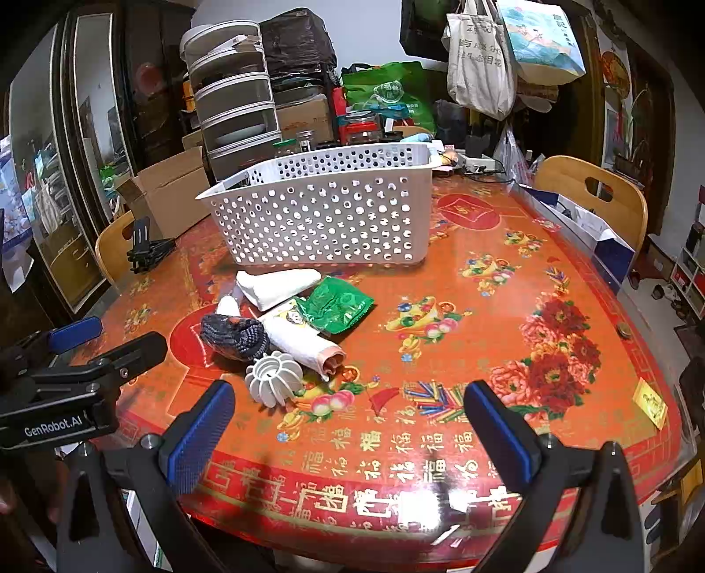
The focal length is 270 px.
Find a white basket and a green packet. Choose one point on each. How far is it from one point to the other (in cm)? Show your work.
White basket: pixel (356, 203), depth: about 26.0 cm
Green packet: pixel (336, 305), depth: about 26.5 cm
Difference in the image plane: about 10.4 cm
Depth difference = 26.5 - 26.0 = 0.5 cm
Total distance = sqrt(difference in the image plane^2 + depth difference^2) = sqrt(10.4^2 + 0.5^2) = 10.4 cm
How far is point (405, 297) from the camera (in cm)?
28.0
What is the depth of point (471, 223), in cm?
39.2
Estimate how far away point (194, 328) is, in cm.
29.2
